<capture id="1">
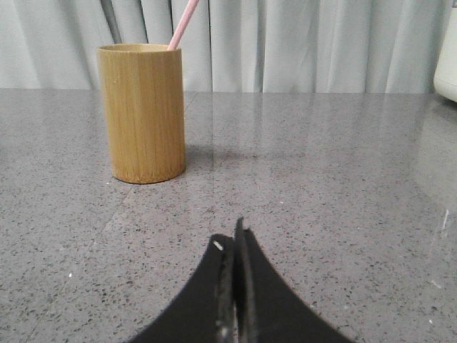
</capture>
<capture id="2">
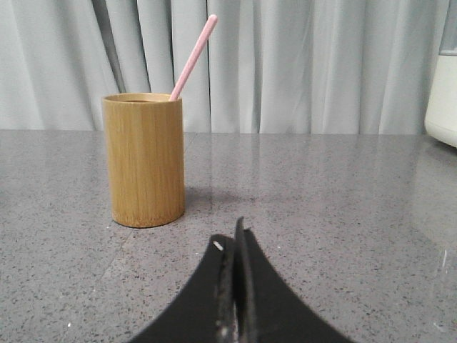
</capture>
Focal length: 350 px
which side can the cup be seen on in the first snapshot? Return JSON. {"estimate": "left"}
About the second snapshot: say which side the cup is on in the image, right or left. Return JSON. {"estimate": "left"}
